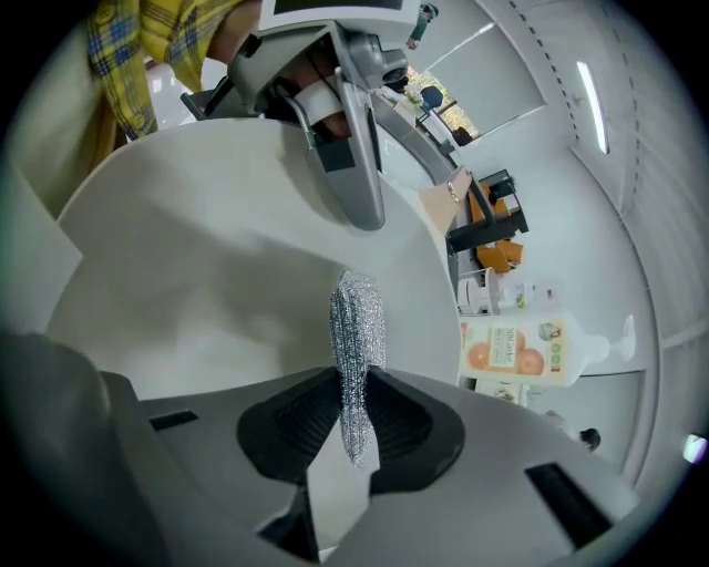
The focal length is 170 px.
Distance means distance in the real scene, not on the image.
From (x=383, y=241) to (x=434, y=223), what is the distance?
2.10 inches

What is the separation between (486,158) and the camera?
2389 mm

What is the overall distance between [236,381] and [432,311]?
0.19 meters

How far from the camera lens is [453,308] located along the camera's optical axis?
0.484 feet

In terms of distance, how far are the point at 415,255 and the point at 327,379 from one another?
128mm

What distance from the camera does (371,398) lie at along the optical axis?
0.09 meters

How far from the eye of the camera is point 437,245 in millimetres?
145

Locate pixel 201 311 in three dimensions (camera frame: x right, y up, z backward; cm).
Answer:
(-11.4, -2.1, -9.7)

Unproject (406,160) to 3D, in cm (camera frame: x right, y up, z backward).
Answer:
(13.3, 33.1, -37.8)

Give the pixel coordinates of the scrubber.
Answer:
[357, 332]

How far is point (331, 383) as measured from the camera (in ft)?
0.29

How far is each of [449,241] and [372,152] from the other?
0.34 meters

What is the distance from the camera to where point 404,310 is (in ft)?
0.55

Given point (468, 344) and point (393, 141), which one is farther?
point (393, 141)

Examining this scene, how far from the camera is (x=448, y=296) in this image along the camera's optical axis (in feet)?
0.49

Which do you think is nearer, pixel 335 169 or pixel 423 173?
pixel 335 169

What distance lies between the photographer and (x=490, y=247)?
6.579 ft

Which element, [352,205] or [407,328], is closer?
[352,205]
